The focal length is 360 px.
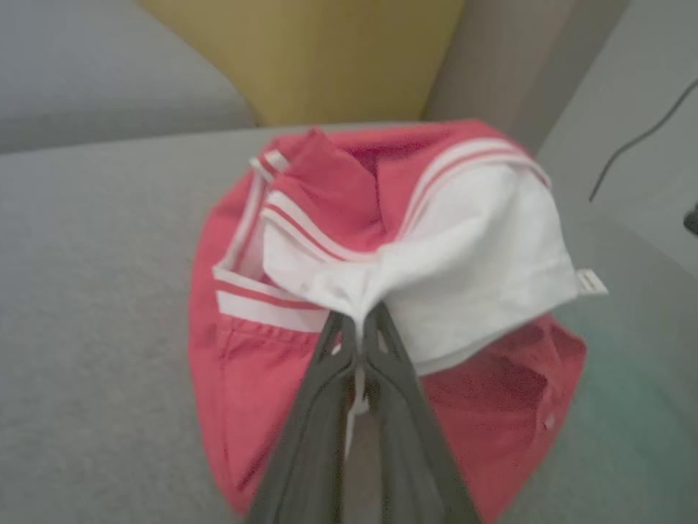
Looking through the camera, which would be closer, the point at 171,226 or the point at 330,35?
the point at 171,226

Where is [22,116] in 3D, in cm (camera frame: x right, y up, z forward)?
(-34.5, 15.5, 37.3)

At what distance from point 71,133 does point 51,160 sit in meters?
0.157

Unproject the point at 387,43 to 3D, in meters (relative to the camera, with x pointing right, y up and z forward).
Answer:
(0.056, 0.311, 0.512)

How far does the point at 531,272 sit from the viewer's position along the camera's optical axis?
0.405ft

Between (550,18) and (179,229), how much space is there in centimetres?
62.9

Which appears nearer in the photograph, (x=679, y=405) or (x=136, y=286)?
(x=136, y=286)

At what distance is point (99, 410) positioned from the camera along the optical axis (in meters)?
0.145

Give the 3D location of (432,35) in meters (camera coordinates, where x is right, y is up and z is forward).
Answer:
(0.128, 0.349, 0.551)

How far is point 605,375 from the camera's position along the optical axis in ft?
0.825

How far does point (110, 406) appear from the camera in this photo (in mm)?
147

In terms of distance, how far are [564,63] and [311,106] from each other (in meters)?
0.432

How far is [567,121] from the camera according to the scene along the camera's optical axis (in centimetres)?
72.2

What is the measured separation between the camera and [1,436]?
0.422ft

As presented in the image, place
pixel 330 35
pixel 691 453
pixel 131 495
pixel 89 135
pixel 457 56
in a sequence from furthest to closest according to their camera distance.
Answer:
pixel 457 56, pixel 330 35, pixel 89 135, pixel 691 453, pixel 131 495

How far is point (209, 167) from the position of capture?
0.313 metres

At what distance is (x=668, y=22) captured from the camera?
1.889ft

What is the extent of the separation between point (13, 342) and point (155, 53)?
24.12 inches

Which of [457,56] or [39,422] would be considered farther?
[457,56]

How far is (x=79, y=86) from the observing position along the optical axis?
0.431 m

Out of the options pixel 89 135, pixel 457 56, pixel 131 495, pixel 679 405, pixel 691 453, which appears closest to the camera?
pixel 131 495

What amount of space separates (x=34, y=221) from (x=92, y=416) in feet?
0.494
